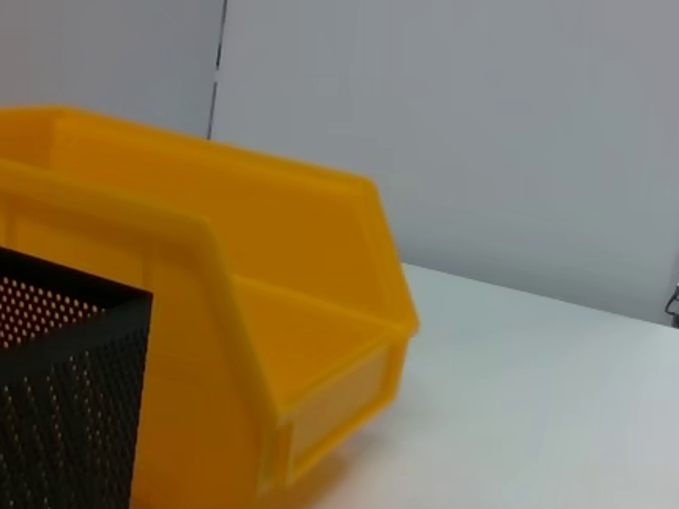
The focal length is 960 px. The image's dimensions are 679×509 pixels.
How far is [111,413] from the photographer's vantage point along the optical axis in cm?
25.8

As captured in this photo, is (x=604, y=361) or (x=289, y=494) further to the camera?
(x=604, y=361)

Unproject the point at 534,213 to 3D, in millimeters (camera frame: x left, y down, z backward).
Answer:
(-158, -33, -790)

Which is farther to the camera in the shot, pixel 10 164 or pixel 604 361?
pixel 604 361

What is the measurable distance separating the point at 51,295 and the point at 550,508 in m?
0.25

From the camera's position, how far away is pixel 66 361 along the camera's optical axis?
23.2 centimetres

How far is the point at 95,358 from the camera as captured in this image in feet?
0.80

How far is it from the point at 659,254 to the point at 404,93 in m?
0.24

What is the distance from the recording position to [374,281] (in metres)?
0.43

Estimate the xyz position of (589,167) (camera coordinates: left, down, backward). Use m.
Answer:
(-0.196, -0.068, -0.772)

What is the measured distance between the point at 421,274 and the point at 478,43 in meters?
0.19

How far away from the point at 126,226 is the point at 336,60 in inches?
20.00

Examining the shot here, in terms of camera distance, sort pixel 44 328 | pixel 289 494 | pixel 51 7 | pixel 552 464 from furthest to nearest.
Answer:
pixel 51 7 > pixel 552 464 > pixel 289 494 > pixel 44 328

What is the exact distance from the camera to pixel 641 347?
678mm

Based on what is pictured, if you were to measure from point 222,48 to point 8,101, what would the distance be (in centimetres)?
28.6

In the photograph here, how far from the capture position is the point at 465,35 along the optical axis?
77.8 centimetres

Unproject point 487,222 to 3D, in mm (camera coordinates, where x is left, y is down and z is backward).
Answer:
(-122, -26, -802)

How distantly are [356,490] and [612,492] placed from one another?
124 millimetres

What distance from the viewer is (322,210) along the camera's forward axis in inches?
17.29

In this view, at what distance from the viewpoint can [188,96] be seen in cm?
81.4

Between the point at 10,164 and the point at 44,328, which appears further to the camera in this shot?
the point at 10,164

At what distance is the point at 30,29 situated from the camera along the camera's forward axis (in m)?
0.59

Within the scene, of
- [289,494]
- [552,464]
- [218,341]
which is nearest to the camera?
[218,341]
